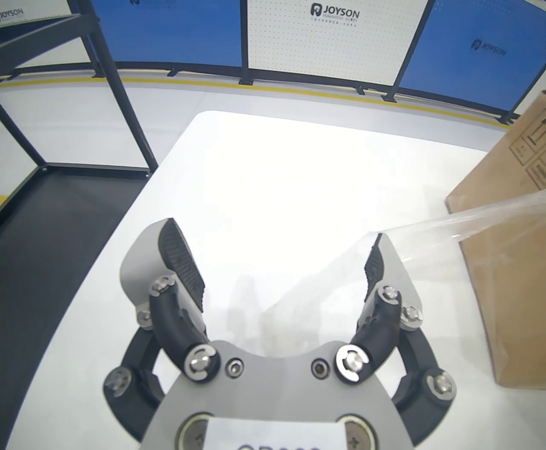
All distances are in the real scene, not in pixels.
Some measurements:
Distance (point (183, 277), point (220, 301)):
4 inches
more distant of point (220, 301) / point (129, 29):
Point (129, 29)
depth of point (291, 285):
8 inches
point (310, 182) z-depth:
12 inches
